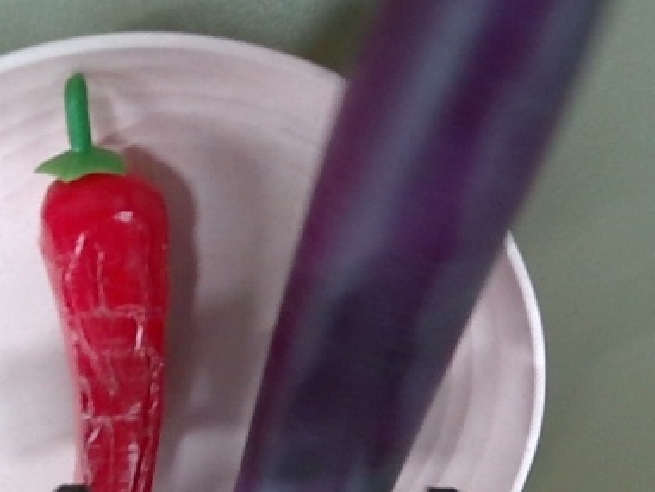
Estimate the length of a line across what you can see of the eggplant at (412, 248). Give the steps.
Real span ≈ 4.6 cm
Endpoints: (309, 205), (485, 280)
Apparent span = sqrt((485 - 309)^2 + (280 - 205)^2) = 191 px
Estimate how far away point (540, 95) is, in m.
0.15
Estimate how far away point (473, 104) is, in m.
0.14
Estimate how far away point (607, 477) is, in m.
0.22
